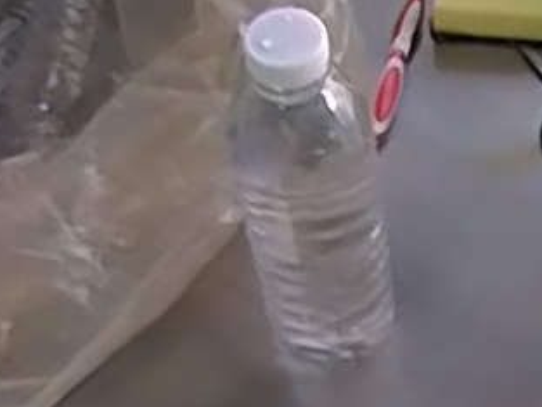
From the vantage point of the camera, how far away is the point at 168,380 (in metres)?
0.595

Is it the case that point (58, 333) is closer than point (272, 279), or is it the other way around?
point (272, 279)

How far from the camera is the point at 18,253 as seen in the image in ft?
2.014

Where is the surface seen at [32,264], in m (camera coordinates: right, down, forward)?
(-0.119, 0.030, 0.609)

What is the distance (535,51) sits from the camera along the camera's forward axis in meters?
0.695

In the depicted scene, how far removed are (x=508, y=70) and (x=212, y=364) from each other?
267mm

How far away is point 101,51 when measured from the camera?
816 mm

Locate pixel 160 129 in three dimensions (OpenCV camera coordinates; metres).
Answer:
(-0.059, -0.040, 0.635)

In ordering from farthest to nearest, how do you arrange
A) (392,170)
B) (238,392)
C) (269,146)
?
1. (392,170)
2. (238,392)
3. (269,146)

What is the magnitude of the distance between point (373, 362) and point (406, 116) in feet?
0.572

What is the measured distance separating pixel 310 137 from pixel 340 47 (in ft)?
0.540

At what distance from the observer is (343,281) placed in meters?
0.519

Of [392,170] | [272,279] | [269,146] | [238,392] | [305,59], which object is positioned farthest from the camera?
[392,170]

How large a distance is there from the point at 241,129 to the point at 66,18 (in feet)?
1.340

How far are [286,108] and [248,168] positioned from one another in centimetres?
3.7

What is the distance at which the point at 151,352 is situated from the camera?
0.597 meters

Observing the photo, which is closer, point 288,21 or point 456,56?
point 288,21

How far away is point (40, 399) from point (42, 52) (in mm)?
352

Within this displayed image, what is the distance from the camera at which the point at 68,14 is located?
0.831 metres

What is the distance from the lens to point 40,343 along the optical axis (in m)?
0.597

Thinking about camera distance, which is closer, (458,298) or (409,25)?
(458,298)

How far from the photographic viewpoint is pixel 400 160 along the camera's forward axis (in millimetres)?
665

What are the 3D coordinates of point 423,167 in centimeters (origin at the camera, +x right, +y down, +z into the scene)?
(8.8, -2.1, 66.5)
